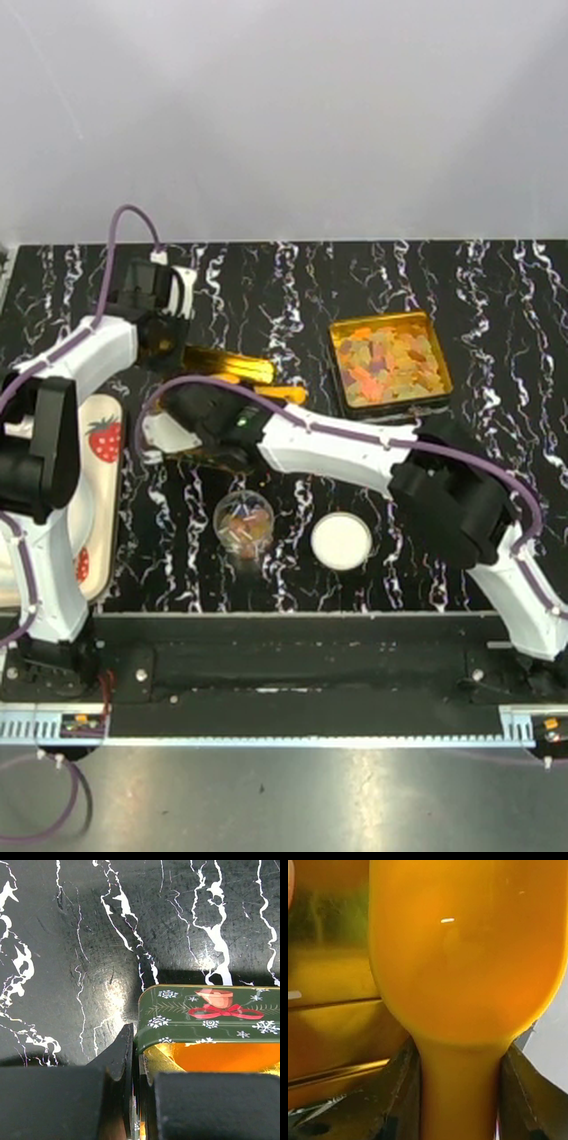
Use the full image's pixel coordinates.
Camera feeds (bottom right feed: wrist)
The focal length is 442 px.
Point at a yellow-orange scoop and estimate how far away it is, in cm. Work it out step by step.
Location: (470, 877)
Opposite edges: (374, 974), (562, 978)
Size in pixels = √((562 − 374)² + (978 − 974)²) = 188 px
Actual size ≈ 4.9 cm
Depth = focal length × actual size ÷ size in pixels = 442 × 4.9 ÷ 188 = 11.5 cm
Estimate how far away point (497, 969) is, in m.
0.113
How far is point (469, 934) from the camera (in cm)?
11.2
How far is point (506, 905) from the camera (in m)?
0.111
